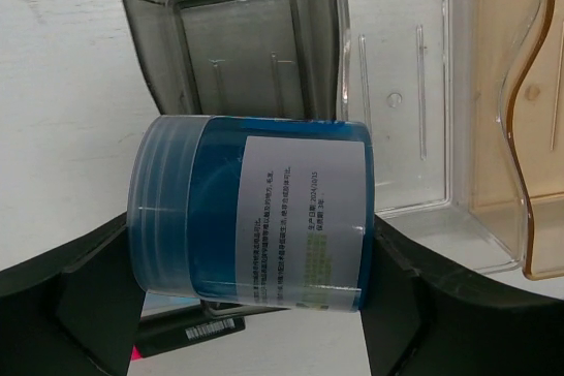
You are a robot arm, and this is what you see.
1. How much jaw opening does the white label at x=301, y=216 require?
Approx. 3.4cm
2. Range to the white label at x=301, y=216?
Approx. 10.9cm
